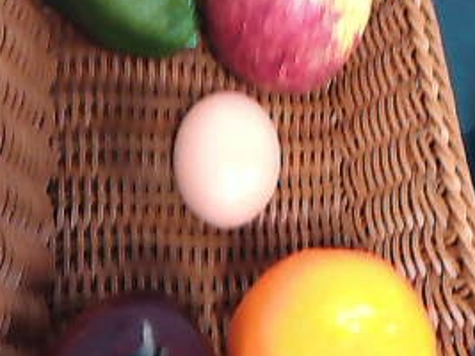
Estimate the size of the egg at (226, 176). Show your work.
Physical span ≈ 5.9 cm
Edge pixels: (226, 91), (226, 228)
Apparent span = 228 - 91 = 137 px
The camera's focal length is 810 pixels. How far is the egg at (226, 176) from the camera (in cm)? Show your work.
Depth = focal length · physical span / apparent span = 810 · 5.9 / 137 = 34.9 cm
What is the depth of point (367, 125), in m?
0.37
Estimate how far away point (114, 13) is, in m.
0.33
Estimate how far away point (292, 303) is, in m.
0.29
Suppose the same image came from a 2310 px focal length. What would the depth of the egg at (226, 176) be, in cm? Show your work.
Depth = focal length · physical span / apparent span = 2310 · 5.9 / 137 = 99.5 cm
